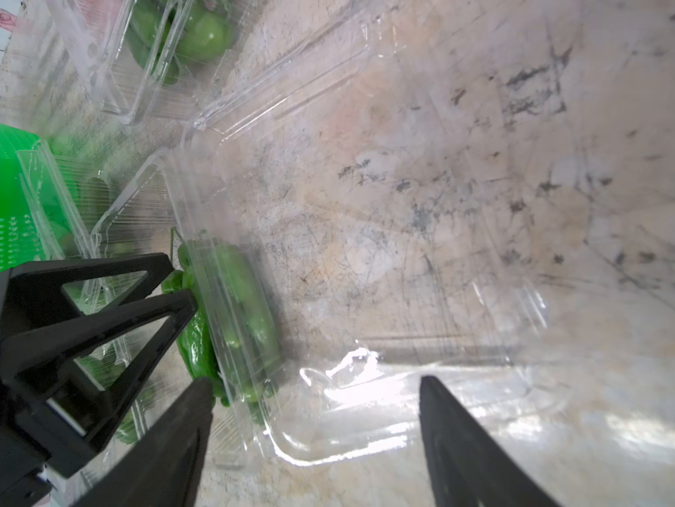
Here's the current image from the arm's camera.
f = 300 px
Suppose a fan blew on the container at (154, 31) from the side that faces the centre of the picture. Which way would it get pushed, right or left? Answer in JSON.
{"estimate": "left"}

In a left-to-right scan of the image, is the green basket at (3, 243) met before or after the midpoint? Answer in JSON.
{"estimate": "before"}

